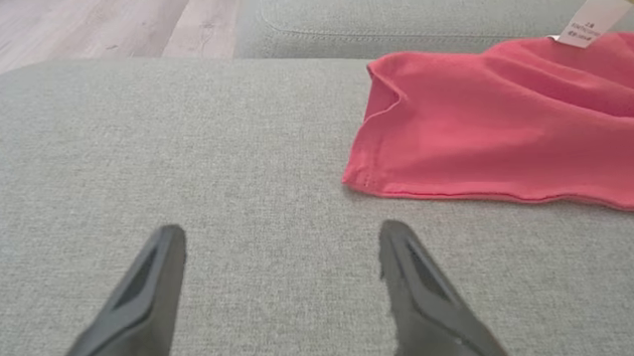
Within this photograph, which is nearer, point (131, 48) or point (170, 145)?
point (170, 145)

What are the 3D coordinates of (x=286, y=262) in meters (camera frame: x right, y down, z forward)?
(-0.014, 0.038, 0.220)

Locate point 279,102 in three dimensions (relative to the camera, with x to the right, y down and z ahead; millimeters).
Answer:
(-27, -53, 345)

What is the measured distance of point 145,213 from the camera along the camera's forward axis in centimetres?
24.3

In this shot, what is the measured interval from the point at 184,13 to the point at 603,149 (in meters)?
1.554

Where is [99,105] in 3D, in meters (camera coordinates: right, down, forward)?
(-0.156, -0.052, 0.342)

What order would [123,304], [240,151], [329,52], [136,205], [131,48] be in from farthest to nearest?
[131,48] → [329,52] → [240,151] → [136,205] → [123,304]

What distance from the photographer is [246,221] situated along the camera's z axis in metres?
0.240

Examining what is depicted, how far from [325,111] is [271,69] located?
0.097 m

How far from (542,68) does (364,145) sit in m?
0.113

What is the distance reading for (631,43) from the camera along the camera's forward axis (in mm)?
355

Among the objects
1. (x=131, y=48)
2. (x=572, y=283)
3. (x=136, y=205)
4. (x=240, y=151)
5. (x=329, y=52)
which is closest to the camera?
(x=572, y=283)

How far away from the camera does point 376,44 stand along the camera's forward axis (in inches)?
23.54

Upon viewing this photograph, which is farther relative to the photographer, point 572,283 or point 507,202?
point 507,202

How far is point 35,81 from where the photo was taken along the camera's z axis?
0.388 meters

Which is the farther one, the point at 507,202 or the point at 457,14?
the point at 457,14

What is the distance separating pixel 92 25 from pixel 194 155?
1.438 metres

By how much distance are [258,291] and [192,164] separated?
3.99 inches

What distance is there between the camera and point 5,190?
0.259 meters

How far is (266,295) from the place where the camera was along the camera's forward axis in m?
0.206

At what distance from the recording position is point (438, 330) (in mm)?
78

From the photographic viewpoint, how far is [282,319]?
0.197 metres

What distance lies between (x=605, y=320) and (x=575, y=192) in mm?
73
